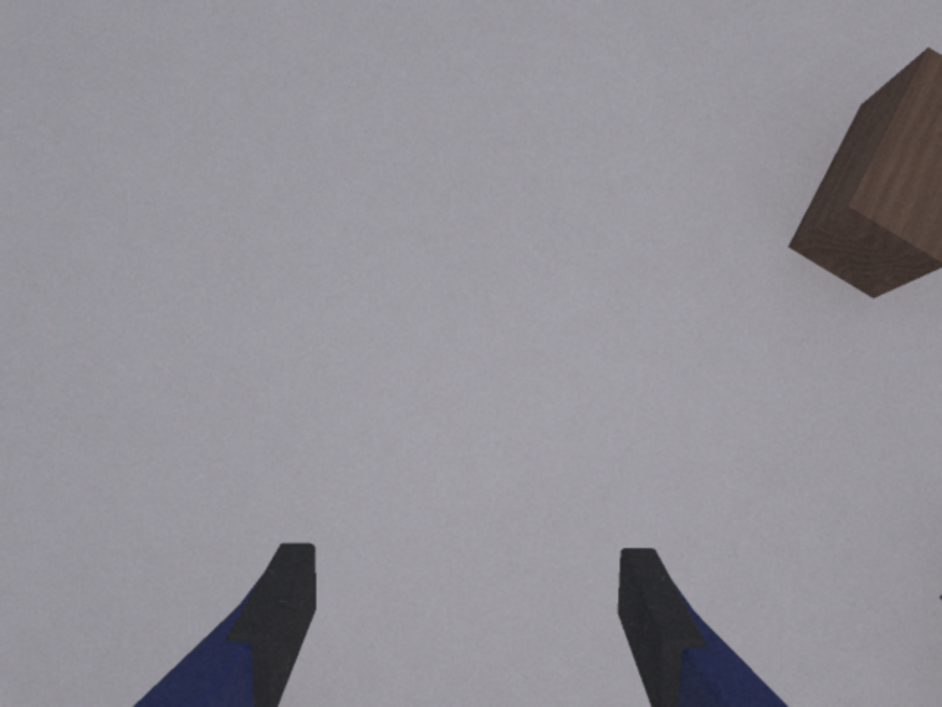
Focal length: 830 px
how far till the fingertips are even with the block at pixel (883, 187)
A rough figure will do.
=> roughly 0.06 m
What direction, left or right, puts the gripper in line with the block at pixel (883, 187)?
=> right
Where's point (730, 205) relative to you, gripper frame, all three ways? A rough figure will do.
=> right 0.08 m; up 0.07 m; forward 0.09 m
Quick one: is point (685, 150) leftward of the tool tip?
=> no
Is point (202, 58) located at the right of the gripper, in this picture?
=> no
